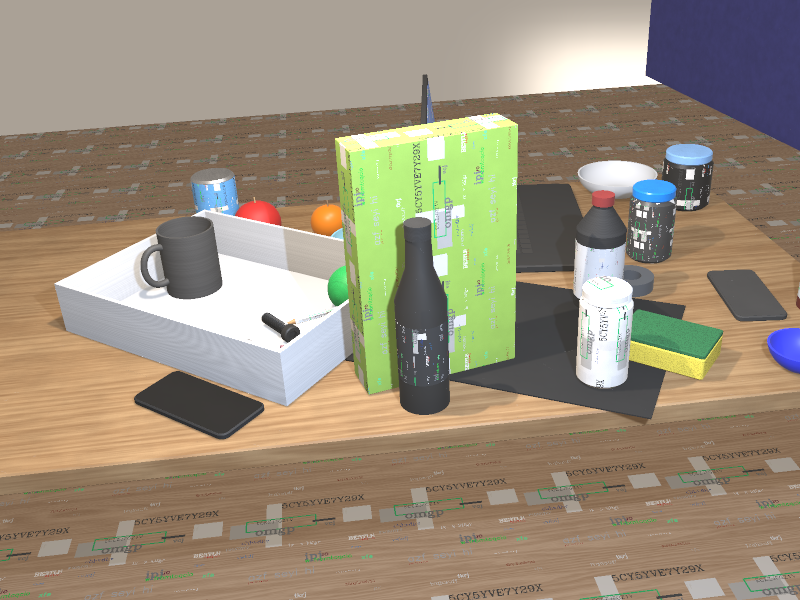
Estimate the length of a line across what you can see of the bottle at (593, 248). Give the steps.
True size: about 6.5 cm
Edge pixels: (575, 247), (624, 250)
Apparent size = sqrt((624 - 575)^2 + (250 - 247)^2) = 49 px
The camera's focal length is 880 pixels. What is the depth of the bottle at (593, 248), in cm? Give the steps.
Depth = focal length * true size / apparent size = 880 * 6.5 / 49 = 116.7 cm
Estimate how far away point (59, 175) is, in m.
4.753
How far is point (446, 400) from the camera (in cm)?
103.4
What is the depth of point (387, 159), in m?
0.942
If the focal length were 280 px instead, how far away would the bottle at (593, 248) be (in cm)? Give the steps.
Depth = focal length * true size / apparent size = 280 * 6.5 / 49 = 37.1 cm
